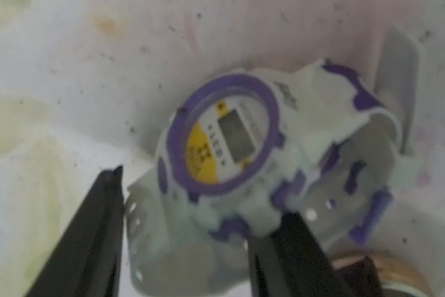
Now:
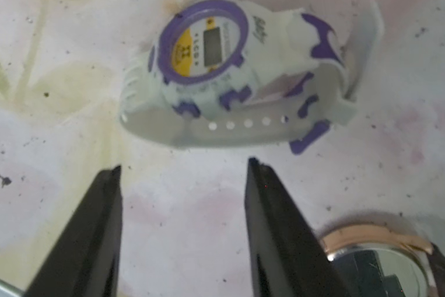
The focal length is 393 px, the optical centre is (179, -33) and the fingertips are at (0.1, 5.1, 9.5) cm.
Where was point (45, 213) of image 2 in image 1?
out of view
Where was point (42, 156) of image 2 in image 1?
out of view
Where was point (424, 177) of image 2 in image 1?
[432, 200]
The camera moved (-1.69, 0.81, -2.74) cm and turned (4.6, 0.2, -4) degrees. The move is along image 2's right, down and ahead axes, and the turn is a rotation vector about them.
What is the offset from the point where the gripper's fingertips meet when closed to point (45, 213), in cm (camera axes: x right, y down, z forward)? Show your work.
In image 1: out of view, so can't triangulate
Depth by eye ≈ 14.9 cm
Right of the camera ≈ -5.1 cm
Down from the camera ≈ 8.7 cm
Offset = (right, down, depth) − fingertips = (-5.1, 8.7, 14.9) − (0.1, 5.1, 9.5) = (-5.2, 3.6, 5.4) cm
Between the fingers? no
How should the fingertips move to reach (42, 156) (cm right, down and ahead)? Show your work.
In image 1: out of view, so can't triangulate
Depth by eye ≈ 14.1 cm
Right of the camera ≈ -4.9 cm
Down from the camera ≈ 6.3 cm
Offset = (right, down, depth) − fingertips = (-4.9, 6.3, 14.1) − (0.1, 5.1, 9.5) = (-5.0, 1.2, 4.6) cm
Between the fingers? no
